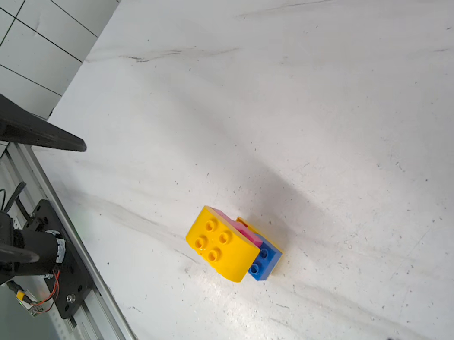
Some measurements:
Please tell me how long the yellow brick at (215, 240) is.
58 mm
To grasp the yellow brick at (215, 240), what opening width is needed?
35 mm
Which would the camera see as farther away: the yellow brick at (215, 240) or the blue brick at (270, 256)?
the blue brick
